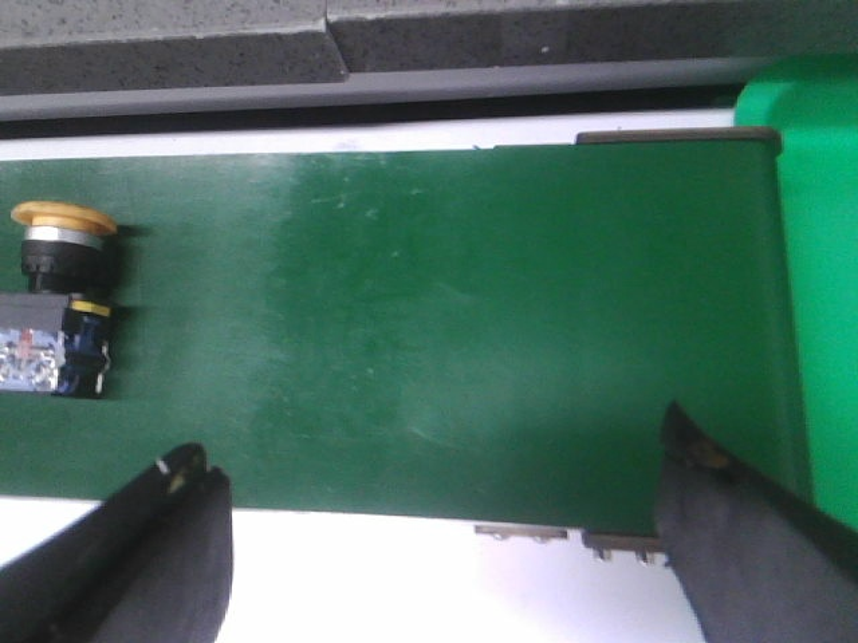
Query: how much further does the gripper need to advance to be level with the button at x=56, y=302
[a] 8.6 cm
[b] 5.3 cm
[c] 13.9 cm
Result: [c]
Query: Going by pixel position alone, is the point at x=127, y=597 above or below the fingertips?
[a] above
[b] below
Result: [b]
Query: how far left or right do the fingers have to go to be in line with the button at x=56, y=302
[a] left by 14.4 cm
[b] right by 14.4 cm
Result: [a]
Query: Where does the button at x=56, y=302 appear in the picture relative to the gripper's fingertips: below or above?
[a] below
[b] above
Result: [b]
